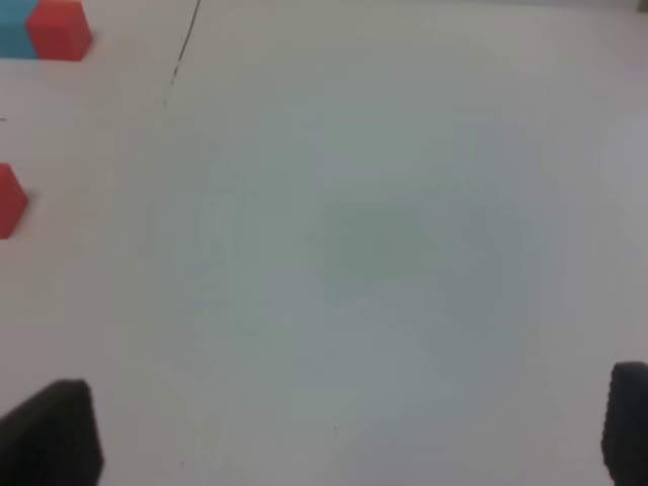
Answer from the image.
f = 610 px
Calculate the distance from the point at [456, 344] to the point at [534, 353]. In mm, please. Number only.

43

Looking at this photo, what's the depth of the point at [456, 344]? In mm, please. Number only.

344

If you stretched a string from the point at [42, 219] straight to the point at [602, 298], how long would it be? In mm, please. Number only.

346

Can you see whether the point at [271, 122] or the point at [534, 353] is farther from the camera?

point at [271, 122]

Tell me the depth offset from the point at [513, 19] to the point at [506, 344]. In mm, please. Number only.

-215

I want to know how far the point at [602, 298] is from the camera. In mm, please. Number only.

369

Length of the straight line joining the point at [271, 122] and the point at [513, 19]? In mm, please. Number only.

258

